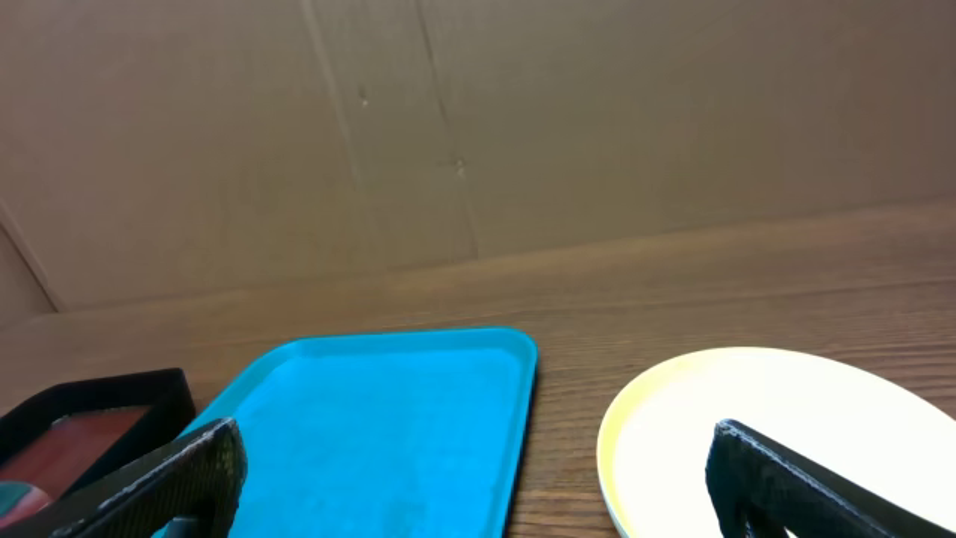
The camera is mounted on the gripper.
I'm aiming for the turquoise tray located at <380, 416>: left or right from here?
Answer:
Left
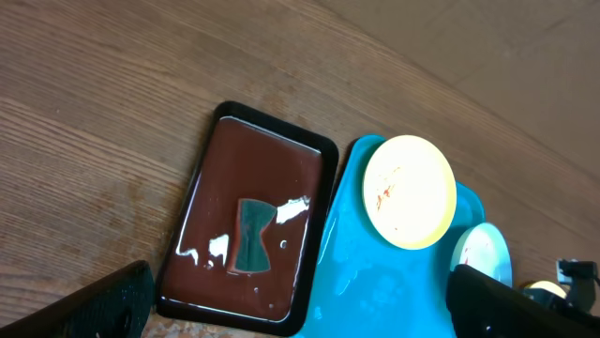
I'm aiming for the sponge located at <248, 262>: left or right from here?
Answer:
Left
